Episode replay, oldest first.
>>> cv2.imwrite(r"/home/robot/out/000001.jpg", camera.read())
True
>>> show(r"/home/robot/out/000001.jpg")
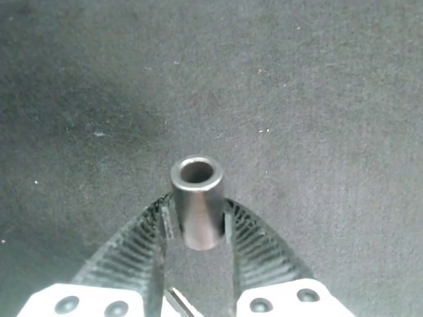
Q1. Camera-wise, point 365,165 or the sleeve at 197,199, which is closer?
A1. The sleeve at 197,199 is in front.

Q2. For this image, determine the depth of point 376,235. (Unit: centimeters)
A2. Estimated at 19.8 cm.

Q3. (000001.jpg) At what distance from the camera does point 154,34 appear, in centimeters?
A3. Around 15.8 cm.

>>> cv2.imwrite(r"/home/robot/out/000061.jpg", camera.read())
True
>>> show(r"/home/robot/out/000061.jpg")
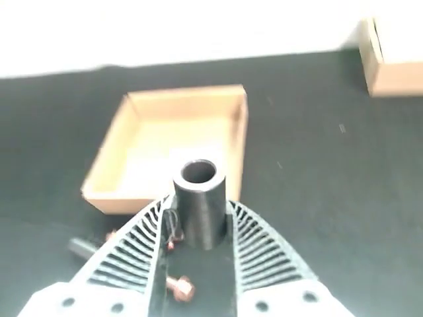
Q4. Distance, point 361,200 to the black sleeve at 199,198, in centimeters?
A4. About 24.6 cm.

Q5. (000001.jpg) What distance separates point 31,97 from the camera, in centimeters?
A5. 15.8 cm.

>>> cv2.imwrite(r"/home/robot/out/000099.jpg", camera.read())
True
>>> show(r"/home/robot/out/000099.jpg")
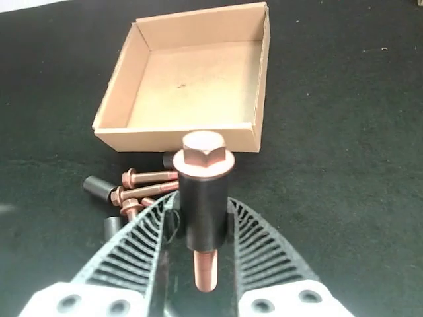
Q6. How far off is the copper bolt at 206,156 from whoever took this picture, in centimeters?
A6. 9.8 cm, roughly.

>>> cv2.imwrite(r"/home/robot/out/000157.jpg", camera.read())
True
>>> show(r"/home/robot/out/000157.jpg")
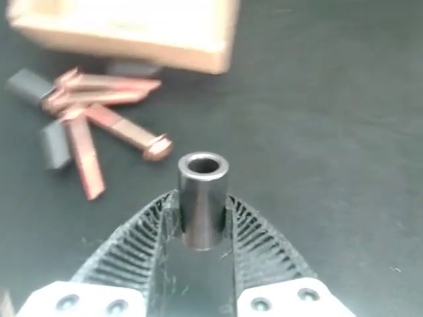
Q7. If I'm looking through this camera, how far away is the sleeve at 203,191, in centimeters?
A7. I'd say 10.8 cm.

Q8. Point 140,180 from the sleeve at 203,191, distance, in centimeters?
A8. roughly 14.8 cm

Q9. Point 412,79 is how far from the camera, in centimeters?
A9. 24.7 cm or so.

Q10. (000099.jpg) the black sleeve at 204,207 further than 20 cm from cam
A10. no

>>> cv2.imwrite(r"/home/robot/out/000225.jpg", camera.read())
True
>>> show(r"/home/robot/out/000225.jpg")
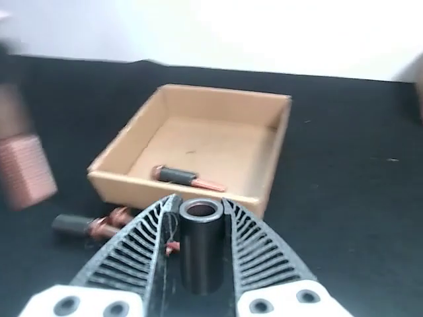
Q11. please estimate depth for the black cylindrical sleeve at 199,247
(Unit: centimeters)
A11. The camera is 11.8 cm from the black cylindrical sleeve at 199,247.

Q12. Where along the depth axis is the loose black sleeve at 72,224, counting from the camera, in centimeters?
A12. 26.0 cm.

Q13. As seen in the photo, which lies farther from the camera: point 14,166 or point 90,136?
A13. Point 90,136 lies farther out.

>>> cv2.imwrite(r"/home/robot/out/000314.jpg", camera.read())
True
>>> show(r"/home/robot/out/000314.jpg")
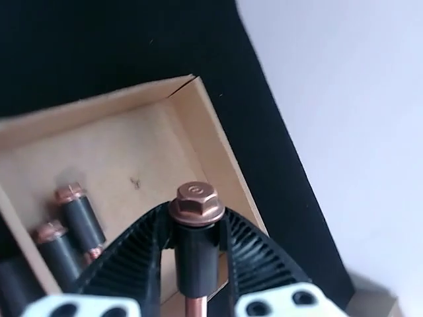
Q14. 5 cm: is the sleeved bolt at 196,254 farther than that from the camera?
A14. yes

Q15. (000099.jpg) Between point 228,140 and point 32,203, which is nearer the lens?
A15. Looks like point 228,140.

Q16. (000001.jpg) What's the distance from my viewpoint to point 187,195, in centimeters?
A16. 10.3 cm or so.

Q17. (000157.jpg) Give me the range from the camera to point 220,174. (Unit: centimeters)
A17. Roughly 10.8 cm from the viewpoint.

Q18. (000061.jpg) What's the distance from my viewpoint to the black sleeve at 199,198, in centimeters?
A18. 10.2 cm from the camera.

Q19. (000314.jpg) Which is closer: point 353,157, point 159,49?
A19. Point 159,49 is nearer the lens.

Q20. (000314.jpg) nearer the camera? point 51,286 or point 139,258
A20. That would be point 139,258.

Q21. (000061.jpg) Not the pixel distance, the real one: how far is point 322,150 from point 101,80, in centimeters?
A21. I'd say 37.6 cm.

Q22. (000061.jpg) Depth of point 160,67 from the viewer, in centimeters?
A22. Estimated at 49.4 cm.

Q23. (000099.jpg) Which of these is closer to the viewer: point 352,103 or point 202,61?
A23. Point 352,103 is closest.

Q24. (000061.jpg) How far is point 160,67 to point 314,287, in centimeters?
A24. approx 47.1 cm

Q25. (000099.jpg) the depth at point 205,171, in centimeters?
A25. It's roughly 10.0 cm from the lens.

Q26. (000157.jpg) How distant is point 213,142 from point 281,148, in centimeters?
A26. ~5.6 cm

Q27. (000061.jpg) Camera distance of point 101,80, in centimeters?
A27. Estimated at 50.3 cm.

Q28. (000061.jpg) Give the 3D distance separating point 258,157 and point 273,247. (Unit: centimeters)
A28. I get 25.7 cm.

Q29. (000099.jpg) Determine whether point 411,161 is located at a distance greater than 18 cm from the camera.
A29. yes

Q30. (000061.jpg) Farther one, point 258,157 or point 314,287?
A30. Point 258,157 is the farther one.

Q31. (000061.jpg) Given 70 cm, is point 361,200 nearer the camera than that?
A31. yes

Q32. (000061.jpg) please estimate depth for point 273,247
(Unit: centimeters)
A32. 9.7 cm.

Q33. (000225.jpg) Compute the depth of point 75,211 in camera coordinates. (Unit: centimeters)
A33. About 28.9 cm.

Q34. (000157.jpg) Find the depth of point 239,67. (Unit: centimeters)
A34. Roughly 25.4 cm from the viewpoint.

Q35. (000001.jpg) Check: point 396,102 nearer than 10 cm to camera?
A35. no

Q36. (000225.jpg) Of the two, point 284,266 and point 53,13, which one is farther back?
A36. I'd go with point 53,13.

